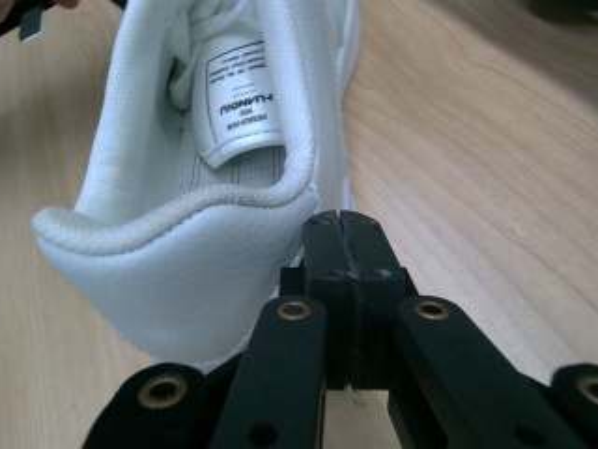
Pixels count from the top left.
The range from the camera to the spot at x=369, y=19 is 24.5 cm.
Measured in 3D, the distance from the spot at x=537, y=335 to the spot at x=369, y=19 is 19.9 cm.
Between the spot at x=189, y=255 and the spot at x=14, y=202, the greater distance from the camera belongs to the spot at x=14, y=202.
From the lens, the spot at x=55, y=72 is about 32.0 cm away.
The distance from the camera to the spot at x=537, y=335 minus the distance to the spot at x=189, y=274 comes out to 3.4 cm.
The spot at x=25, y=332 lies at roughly 19.9 cm from the camera.
